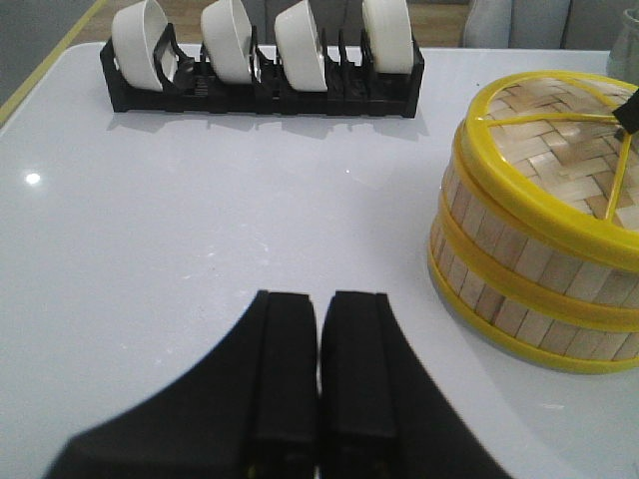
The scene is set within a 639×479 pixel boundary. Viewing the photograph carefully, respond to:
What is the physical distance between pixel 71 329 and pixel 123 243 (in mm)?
99

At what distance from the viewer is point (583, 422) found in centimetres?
35.8

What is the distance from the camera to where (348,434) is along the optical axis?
7.2 centimetres

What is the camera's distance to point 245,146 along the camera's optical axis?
1.993ft

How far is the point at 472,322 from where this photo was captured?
41.0 cm

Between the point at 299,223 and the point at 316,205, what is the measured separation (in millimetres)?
35

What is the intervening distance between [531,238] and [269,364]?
28.9cm

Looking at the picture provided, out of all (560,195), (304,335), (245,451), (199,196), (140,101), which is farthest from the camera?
(140,101)

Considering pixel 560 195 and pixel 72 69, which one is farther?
pixel 72 69

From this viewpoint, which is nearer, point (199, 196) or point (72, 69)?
point (199, 196)

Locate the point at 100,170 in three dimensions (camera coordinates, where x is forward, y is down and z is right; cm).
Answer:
(55.9, -5.3, -24.9)

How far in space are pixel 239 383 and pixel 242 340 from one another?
0.014 meters

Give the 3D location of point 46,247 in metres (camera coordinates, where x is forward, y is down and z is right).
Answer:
(0.464, 0.029, -0.258)

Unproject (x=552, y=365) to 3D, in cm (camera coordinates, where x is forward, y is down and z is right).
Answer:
(38.8, 11.7, 18.3)

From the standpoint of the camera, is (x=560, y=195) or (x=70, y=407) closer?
(x=560, y=195)

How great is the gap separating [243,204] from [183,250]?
3.44 inches

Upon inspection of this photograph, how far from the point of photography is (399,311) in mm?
427

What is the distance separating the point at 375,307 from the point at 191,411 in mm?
49

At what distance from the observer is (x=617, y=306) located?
335mm

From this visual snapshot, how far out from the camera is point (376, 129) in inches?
25.60

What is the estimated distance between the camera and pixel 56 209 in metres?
0.506

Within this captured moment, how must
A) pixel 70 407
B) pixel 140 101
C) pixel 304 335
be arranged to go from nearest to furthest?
pixel 304 335 → pixel 70 407 → pixel 140 101

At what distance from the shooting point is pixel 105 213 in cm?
50.4
